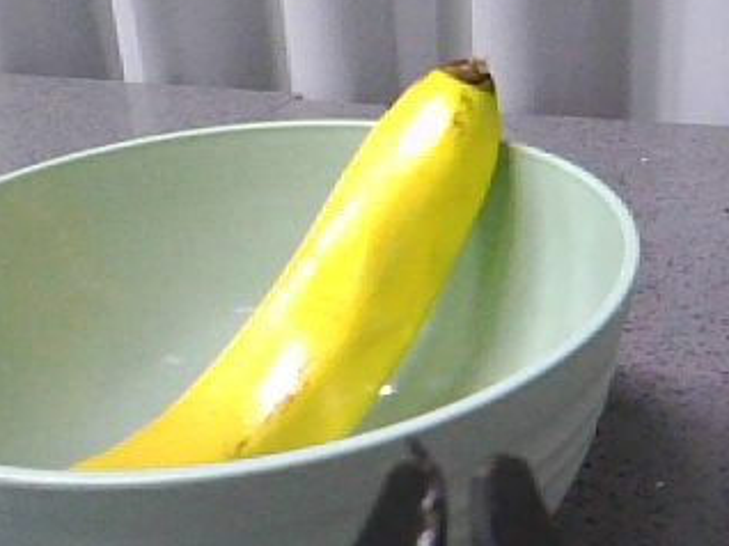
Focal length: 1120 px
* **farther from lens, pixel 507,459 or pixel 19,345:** Pixel 19,345
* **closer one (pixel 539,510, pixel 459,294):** Pixel 539,510
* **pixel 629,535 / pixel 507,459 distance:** 8.8 inches
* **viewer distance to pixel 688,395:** 15.0 inches
